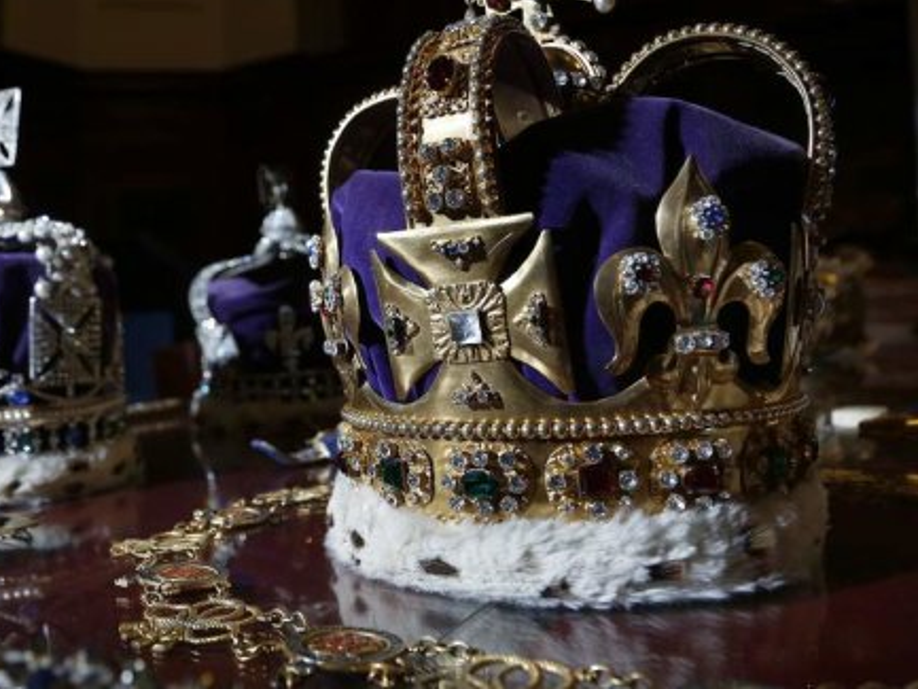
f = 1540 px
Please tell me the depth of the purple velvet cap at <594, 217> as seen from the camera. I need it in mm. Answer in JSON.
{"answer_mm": 683}

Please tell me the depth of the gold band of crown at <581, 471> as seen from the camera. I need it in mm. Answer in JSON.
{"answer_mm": 682}

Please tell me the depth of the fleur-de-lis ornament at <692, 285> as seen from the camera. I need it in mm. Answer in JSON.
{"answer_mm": 680}

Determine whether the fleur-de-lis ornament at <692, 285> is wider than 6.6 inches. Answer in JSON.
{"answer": false}

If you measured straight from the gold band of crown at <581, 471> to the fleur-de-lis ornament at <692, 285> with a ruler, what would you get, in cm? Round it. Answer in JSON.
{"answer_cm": 10}

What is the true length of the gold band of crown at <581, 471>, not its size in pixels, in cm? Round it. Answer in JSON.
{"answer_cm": 21}

